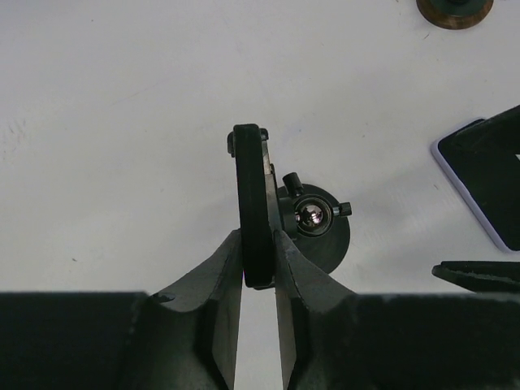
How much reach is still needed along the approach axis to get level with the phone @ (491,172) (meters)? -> approx. 0.168 meters
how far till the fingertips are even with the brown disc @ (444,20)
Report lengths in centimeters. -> approx. 35.1 centimeters
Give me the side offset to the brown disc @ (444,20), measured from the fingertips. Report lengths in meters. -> right by 0.235 meters
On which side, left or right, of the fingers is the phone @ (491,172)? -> right
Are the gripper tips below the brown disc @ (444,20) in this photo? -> yes
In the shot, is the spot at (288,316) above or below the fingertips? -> below
